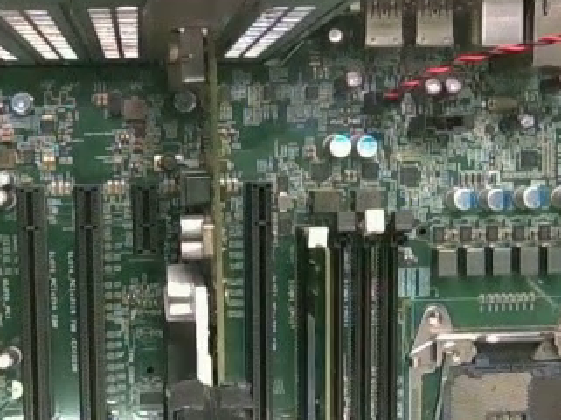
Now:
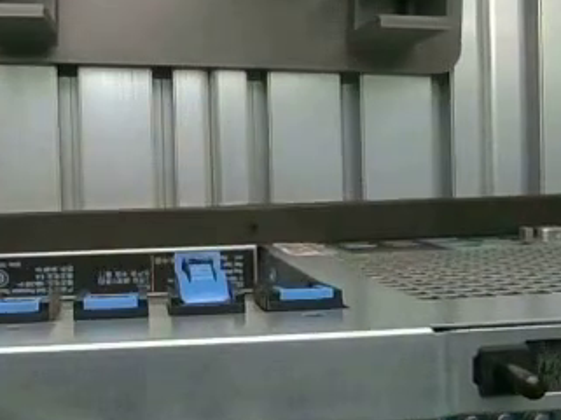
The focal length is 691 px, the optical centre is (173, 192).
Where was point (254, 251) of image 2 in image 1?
hidden
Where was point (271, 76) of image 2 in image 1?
out of view
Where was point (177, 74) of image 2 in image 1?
out of view
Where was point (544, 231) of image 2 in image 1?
out of view
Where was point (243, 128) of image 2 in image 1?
out of view
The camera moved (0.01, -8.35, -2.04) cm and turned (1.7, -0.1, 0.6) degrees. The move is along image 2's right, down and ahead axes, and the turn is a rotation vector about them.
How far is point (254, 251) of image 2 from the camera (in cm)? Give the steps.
Same point in image 1: hidden, so can't triangulate
Depth by eye ≈ 27.6 cm
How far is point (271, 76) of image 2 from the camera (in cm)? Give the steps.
Same point in image 1: out of view, so can't triangulate
Depth by eye ≈ 29.3 cm
